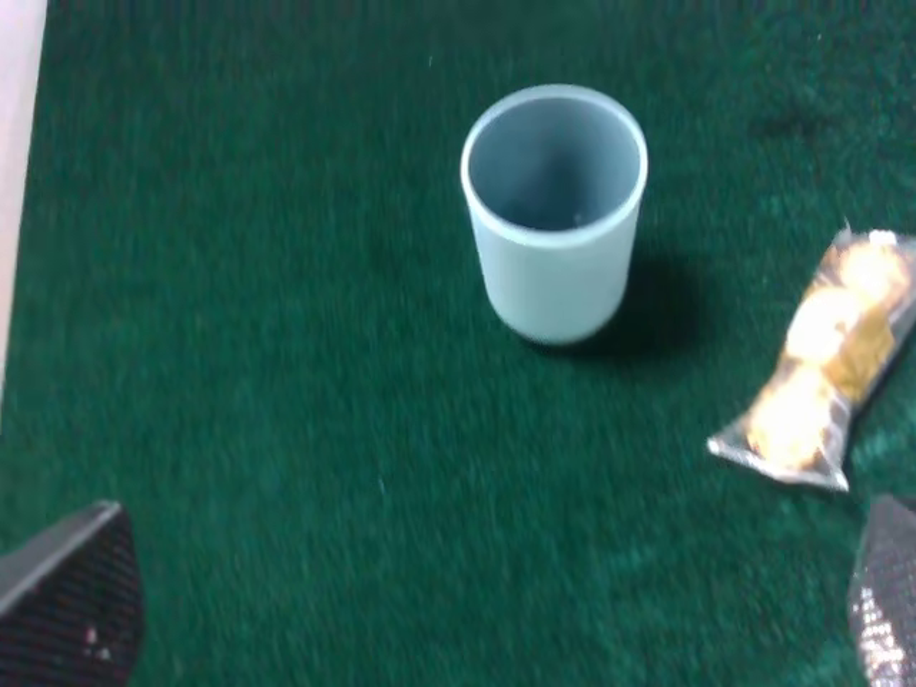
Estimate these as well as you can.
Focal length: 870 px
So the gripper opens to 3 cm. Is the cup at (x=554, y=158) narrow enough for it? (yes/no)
no

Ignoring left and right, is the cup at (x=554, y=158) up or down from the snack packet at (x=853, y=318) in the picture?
up

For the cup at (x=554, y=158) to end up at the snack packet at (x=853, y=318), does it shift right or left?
right

